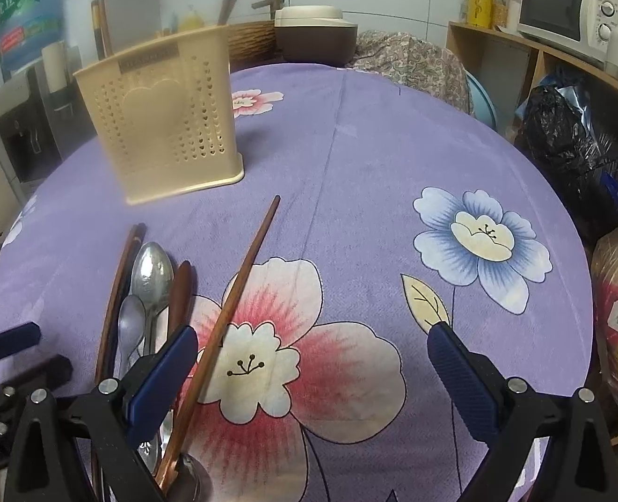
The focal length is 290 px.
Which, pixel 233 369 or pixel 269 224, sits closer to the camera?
pixel 233 369

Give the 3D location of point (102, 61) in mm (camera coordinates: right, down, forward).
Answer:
(-167, -150, 147)

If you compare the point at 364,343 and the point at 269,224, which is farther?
the point at 269,224

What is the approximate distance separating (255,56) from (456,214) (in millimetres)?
832

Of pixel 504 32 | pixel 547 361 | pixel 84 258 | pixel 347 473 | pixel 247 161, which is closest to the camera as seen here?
pixel 347 473

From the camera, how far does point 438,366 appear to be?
0.098 m

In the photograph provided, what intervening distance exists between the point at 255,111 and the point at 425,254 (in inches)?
13.55

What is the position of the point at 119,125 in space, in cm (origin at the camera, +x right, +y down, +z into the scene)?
(-16.8, -11.0, 19.6)

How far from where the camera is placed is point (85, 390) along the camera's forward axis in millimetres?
132

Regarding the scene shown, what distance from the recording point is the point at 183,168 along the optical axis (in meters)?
0.250

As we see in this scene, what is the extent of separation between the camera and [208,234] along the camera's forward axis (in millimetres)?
228

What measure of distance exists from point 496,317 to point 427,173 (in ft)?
0.568

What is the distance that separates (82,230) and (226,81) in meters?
0.213

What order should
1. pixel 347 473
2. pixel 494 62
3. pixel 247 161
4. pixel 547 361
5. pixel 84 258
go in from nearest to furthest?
pixel 347 473
pixel 547 361
pixel 84 258
pixel 247 161
pixel 494 62

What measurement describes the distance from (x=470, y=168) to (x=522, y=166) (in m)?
0.105

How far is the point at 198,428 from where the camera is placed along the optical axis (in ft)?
0.418

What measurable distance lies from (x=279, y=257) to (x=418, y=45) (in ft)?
2.553

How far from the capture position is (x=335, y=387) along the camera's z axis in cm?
14.5

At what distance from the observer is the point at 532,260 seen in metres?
0.198

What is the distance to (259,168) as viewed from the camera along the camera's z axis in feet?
0.960

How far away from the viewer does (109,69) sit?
0.509ft

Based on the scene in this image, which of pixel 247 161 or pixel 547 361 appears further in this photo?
pixel 247 161

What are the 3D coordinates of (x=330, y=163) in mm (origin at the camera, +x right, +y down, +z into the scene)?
(23, -92, 294)
